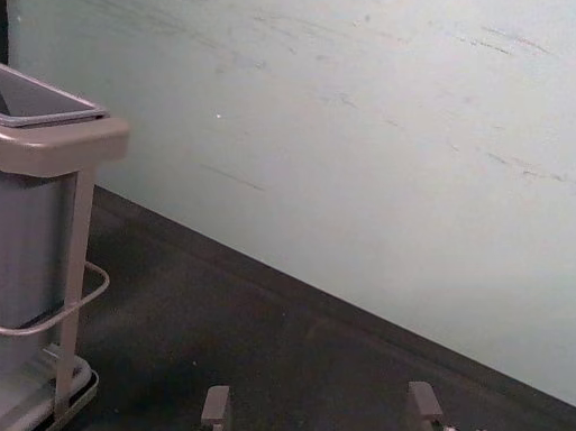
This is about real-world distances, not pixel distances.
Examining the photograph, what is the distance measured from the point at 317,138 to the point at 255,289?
362 mm

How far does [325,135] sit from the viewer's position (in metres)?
0.692

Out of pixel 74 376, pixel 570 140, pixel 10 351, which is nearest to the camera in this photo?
pixel 10 351

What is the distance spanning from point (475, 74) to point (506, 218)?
0.210 m

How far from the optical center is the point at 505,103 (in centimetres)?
59.2

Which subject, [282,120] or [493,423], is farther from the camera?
[282,120]

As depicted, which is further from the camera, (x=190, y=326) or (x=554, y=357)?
(x=554, y=357)

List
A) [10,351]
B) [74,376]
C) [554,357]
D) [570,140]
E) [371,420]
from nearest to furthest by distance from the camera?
[10,351] < [74,376] < [371,420] < [570,140] < [554,357]

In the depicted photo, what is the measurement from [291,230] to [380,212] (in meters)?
0.159

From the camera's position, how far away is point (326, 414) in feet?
0.983

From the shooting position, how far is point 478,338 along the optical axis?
2.367ft

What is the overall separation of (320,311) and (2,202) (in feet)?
0.939

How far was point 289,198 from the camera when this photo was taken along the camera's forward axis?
0.752m

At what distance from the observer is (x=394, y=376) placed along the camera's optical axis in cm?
35.3

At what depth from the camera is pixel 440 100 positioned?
0.617m

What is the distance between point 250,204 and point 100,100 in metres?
0.339

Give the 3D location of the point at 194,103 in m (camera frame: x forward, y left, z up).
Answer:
(0.751, 0.156, 0.187)

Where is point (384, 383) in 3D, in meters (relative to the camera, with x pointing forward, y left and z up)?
(0.343, -0.076, -0.133)

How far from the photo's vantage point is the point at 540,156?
0.600 meters

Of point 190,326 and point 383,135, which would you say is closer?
point 190,326

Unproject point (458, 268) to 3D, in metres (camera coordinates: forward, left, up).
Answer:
(0.693, -0.269, -0.084)

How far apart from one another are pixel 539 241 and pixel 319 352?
1.482 ft

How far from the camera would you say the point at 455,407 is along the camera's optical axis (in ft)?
1.129
